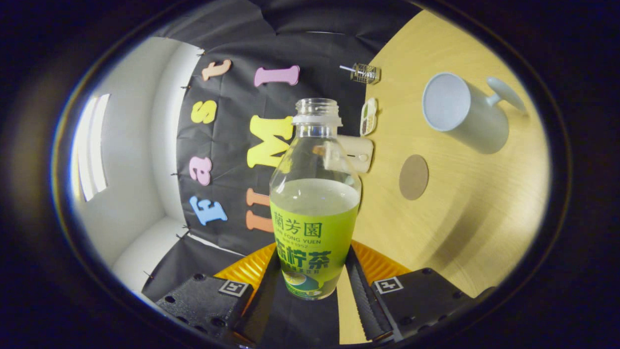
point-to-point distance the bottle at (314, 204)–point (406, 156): 38.2 cm
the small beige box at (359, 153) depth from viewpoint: 52.0 cm
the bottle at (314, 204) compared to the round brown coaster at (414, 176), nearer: the bottle
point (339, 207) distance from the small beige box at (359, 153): 47.0 cm
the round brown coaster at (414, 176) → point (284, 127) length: 74.7 cm
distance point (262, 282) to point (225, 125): 106.2 cm
